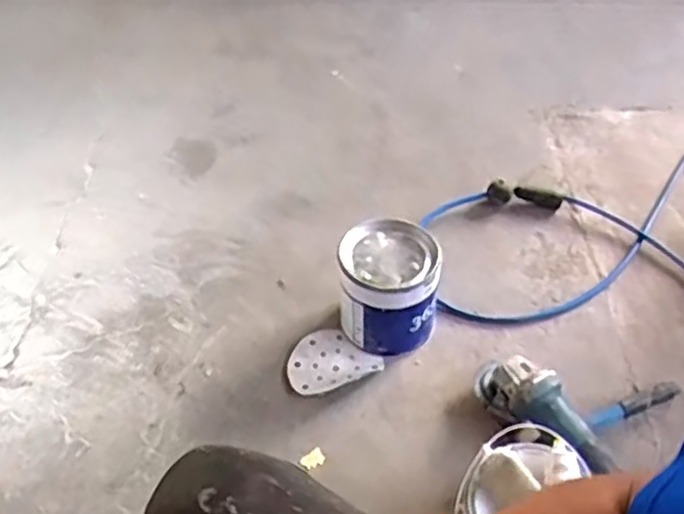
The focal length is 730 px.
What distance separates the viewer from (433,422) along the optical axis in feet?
3.39

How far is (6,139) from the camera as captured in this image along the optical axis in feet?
5.30

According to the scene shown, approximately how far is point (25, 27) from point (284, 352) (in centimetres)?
138.2

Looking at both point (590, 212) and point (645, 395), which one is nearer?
point (645, 395)

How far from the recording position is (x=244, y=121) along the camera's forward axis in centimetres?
162.7

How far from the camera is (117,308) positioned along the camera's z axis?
1218 mm

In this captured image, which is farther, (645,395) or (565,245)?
(565,245)

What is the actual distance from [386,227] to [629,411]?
1.475 ft

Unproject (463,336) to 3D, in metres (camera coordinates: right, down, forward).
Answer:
(0.196, 0.128, 1.156)

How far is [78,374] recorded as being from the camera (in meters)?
1.12

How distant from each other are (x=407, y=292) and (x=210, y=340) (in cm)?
33.6

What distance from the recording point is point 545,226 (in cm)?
136.1

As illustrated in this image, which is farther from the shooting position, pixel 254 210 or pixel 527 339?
pixel 254 210

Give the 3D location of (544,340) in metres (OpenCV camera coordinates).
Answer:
(0.321, 0.131, 1.128)

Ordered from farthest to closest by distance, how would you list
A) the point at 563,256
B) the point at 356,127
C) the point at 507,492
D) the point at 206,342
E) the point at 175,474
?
the point at 356,127, the point at 563,256, the point at 206,342, the point at 507,492, the point at 175,474

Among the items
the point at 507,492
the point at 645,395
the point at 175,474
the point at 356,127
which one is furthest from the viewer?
the point at 356,127

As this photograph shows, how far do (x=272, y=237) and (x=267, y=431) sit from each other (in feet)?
1.35

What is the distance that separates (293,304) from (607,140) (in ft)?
3.15

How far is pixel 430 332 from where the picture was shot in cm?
111.9

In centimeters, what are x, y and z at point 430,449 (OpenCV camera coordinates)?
(12.4, 27.1, 101.2)

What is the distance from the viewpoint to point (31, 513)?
95.2 cm

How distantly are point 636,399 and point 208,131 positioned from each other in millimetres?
1051

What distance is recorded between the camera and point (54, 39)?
78.17 inches
